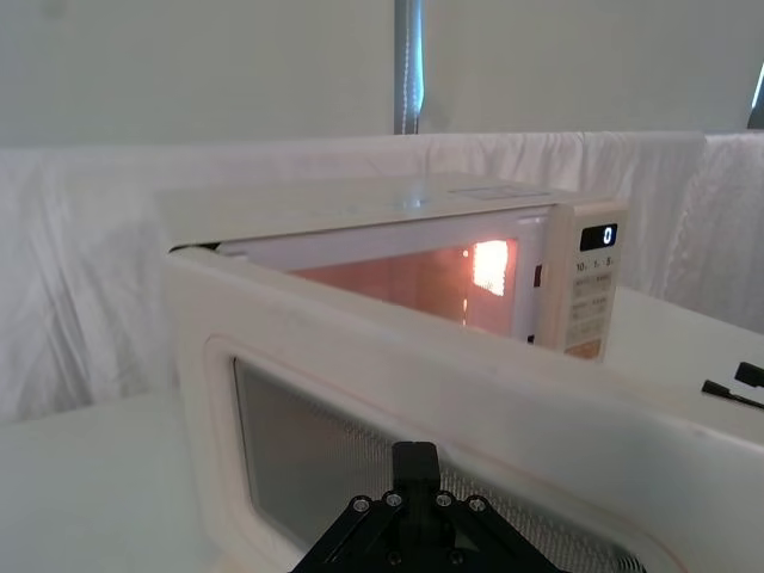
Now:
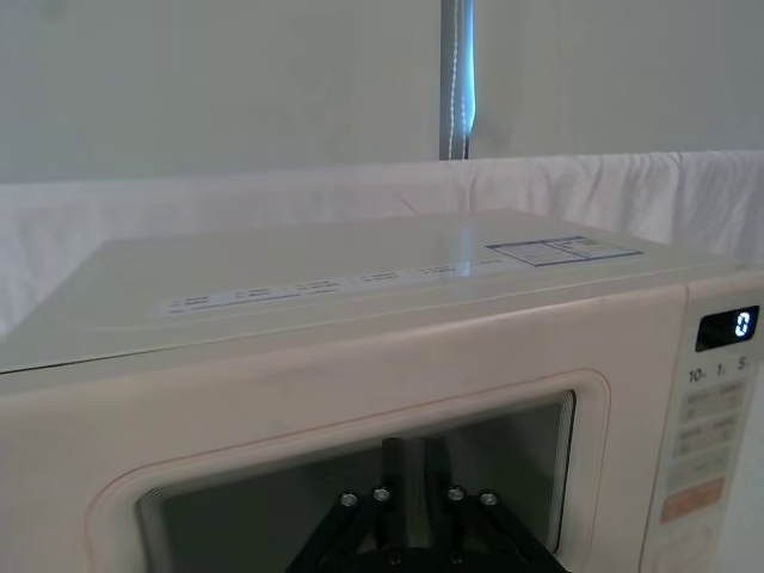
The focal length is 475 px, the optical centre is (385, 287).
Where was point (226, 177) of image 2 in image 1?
[233, 144]
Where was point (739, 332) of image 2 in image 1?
[606, 240]
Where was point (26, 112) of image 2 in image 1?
[31, 84]
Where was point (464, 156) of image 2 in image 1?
[416, 132]
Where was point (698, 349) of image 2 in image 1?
[581, 249]
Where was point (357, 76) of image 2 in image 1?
[325, 62]
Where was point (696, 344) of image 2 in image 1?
[580, 246]
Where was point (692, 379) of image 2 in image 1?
[579, 269]
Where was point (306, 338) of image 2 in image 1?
[358, 229]
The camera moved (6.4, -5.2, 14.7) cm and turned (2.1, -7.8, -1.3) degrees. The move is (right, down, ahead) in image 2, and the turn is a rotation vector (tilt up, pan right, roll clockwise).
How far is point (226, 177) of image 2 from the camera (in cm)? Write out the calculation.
Match in image 1: (233, 144)
Lens distortion: small
Without the rotation = (233, 144) rotated by (-2.1, 7.8, 1.3) degrees = (306, 165)
Disparity in x = 306 − 226 = 80 px
Pixels from centre = 306 − 385 = -79 px
Depth = (focal length × move right − pixels from centre × move ahead) ÷ disparity = (475 × 6.4 − (-79) × 14.7) ÷ 80 = (3040 − (-1161.3)) ÷ 80 = 4201.3 ÷ 80 = 52.5 cm
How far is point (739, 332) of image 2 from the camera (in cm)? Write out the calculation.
Match in image 1: (606, 240)
Lens distortion: small
Without the rotation = (606, 240) rotated by (-2.1, 7.8, 1.3) degrees = (691, 261)
Disparity in y = 261 − 332 = -71 px
Pixels from centre = 261 − 287 = -26 px
Depth = (focal length × move down − pixels from centre × move ahead) ÷ disparity = (475 × (-5.2) − (-26) × 14.7) ÷ (-71) = (-2470 − (-382.2)) ÷ (-71) = -2087.8 ÷ (-71) = 29.4 cm
